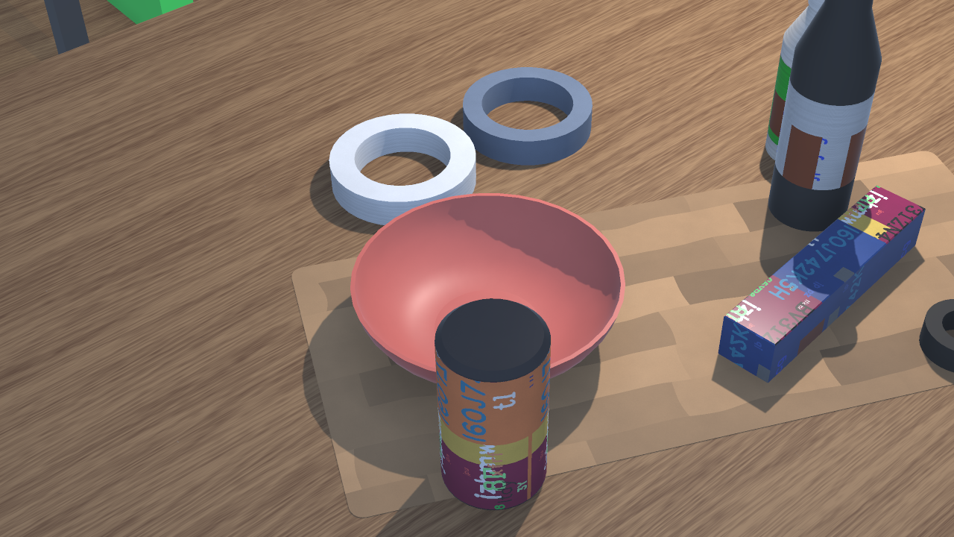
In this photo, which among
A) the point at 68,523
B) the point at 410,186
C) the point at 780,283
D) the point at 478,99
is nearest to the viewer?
the point at 68,523

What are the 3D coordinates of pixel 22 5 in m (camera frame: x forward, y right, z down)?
(2.923, -1.030, -0.595)

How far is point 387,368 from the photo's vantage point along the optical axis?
87.8 cm

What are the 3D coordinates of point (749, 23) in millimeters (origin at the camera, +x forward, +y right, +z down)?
(1203, 254, -228)

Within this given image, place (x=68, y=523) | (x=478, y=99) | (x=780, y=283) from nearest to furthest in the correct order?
1. (x=68, y=523)
2. (x=780, y=283)
3. (x=478, y=99)

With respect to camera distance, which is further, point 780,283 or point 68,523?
point 780,283

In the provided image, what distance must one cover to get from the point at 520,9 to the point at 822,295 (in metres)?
0.483

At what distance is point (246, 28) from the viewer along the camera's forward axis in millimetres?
1208

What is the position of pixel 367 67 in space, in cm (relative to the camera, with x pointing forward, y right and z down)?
(115.6, -9.9, -18.0)

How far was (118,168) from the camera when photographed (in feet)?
3.446

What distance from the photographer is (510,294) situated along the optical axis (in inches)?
36.40

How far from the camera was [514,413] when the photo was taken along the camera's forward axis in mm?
727

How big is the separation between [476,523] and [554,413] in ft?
0.334

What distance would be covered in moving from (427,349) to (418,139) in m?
0.233

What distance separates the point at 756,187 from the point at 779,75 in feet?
0.291

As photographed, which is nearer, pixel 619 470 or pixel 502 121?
pixel 619 470

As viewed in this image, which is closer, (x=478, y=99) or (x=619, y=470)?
(x=619, y=470)

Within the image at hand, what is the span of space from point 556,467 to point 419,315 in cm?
16.1

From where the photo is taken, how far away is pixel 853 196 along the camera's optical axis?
1.009 metres

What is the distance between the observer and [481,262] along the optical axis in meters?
0.942

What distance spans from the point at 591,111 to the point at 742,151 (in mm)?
128

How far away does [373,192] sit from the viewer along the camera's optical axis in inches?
38.71

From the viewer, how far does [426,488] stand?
2.627 ft
